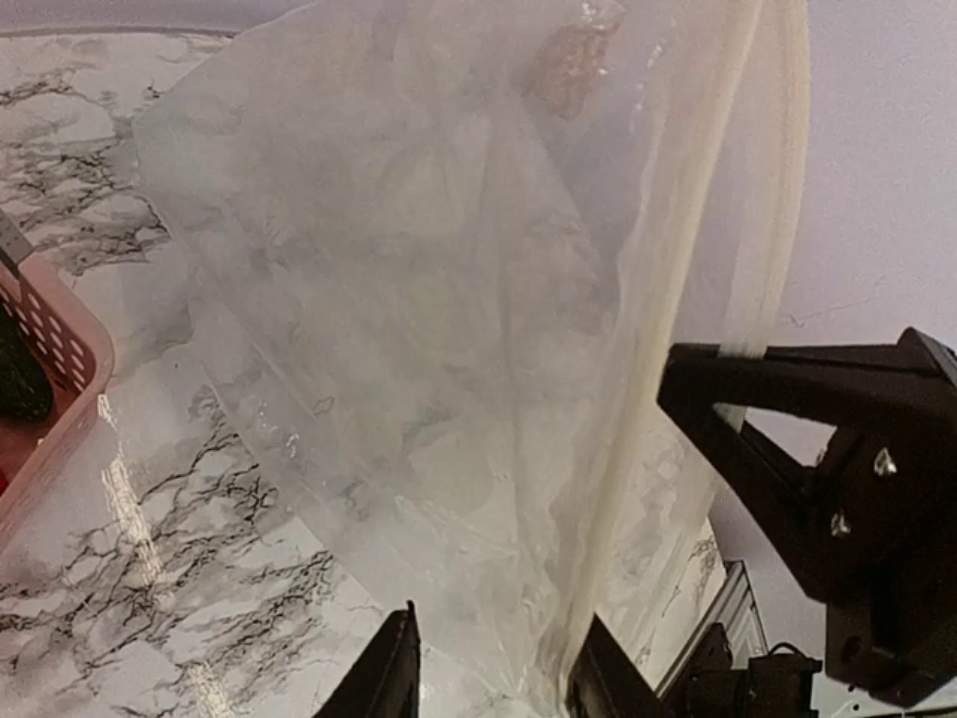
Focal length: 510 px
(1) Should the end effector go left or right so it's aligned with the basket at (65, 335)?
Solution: Left, judging by the image.
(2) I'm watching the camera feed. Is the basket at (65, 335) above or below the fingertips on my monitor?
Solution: In the image, the basket at (65, 335) is above the fingertips.
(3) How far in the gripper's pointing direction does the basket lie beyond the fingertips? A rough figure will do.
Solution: That'd be 85 mm.
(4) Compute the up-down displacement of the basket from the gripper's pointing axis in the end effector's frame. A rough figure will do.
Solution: Offset is 34 mm up.
